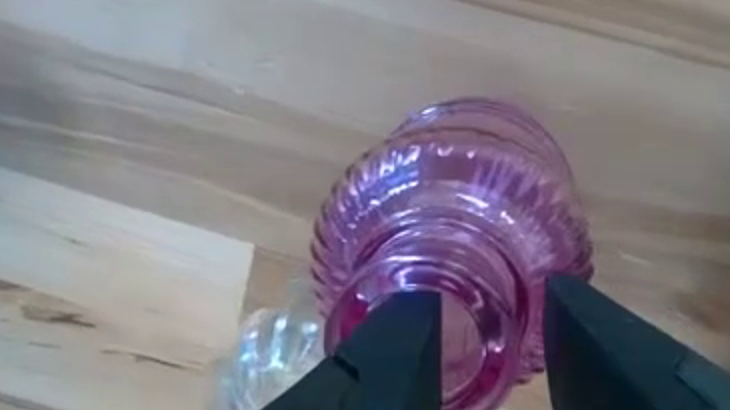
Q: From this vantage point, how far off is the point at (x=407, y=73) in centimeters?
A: 22
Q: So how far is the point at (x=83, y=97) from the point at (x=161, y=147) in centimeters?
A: 3
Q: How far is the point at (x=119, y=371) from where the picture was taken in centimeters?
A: 27
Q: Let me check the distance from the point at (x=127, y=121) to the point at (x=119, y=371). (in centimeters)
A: 10
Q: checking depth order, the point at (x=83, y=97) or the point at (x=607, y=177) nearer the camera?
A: point at (x=607, y=177)
